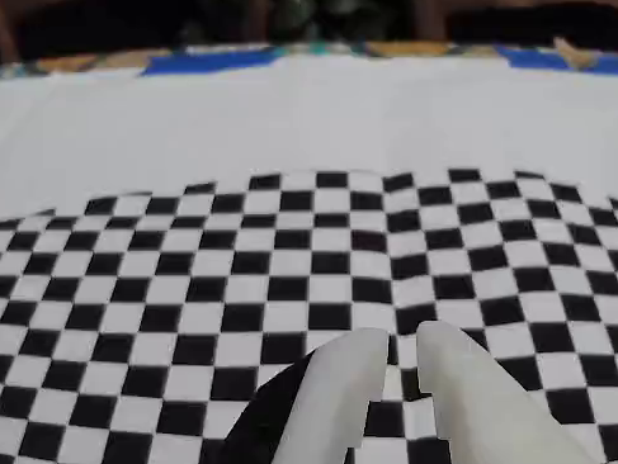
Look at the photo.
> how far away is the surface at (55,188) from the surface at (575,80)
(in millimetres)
about 430 mm
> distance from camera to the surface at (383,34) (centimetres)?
about 106.1 cm
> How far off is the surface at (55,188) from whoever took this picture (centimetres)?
about 44.1 cm
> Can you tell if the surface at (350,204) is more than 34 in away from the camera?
nope
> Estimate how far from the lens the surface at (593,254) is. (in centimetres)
about 35.3 cm
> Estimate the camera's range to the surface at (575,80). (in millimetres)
about 554 mm
